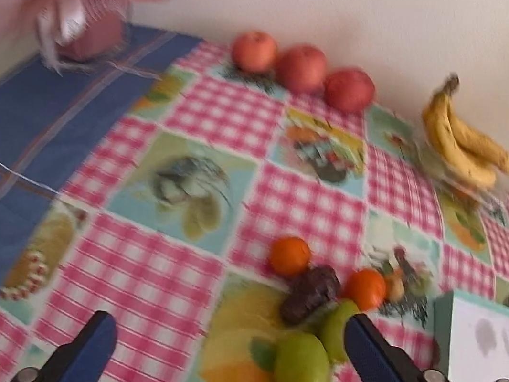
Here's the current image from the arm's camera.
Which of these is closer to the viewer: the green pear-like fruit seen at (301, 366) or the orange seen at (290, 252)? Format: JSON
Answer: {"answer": "green pear-like fruit"}
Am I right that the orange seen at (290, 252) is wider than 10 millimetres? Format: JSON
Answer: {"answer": true}
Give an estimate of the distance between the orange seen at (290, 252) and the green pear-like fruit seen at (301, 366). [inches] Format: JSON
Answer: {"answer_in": 3.5}
